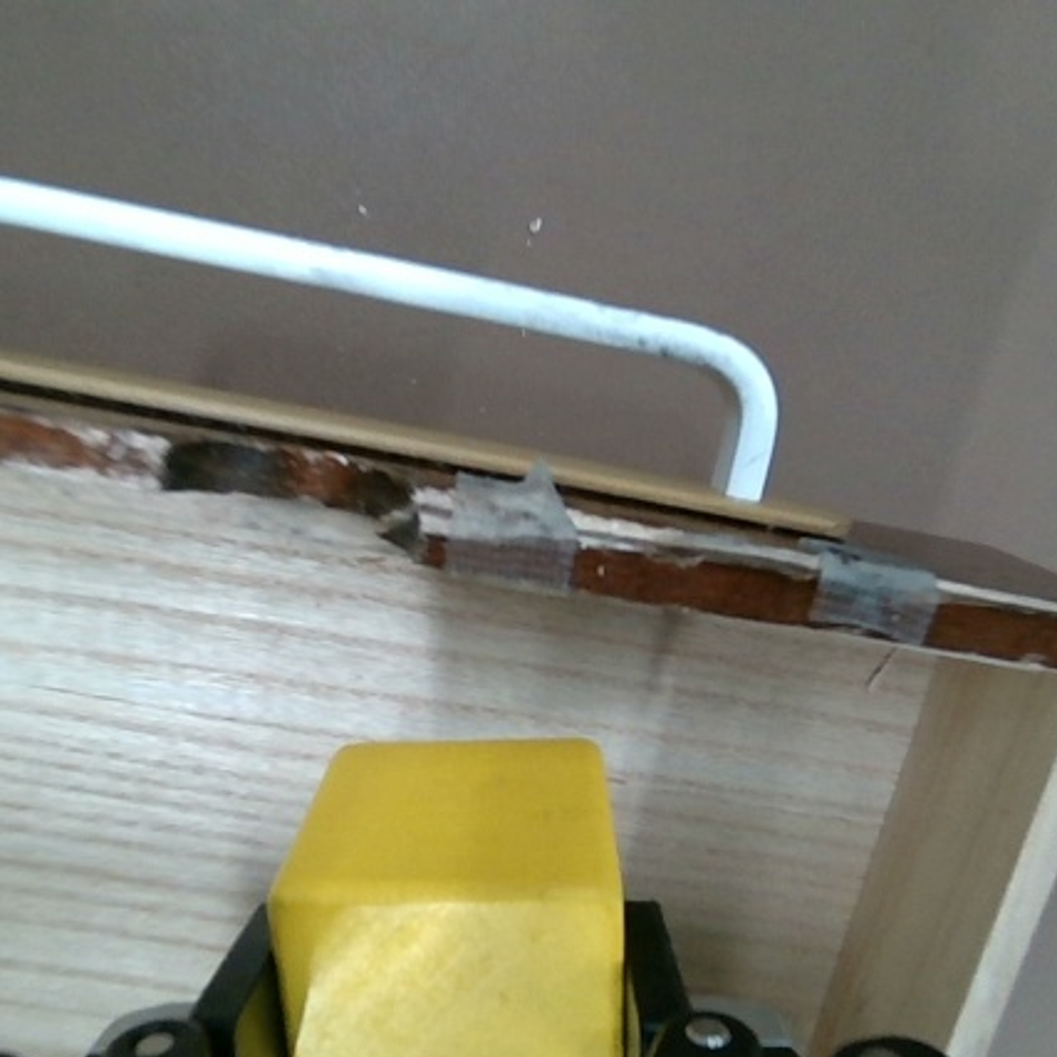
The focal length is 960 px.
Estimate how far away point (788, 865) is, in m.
0.244
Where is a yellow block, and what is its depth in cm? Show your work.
Location: (446, 904)
Endpoints: (276, 954), (622, 954)
Apparent size = 622 − 276 = 346 px
Real size ≈ 4.9 cm
Depth = focal length × real size ÷ apparent size = 960 × 4.9 ÷ 346 = 13.6 cm
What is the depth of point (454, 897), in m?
0.133
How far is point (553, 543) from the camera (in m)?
0.150
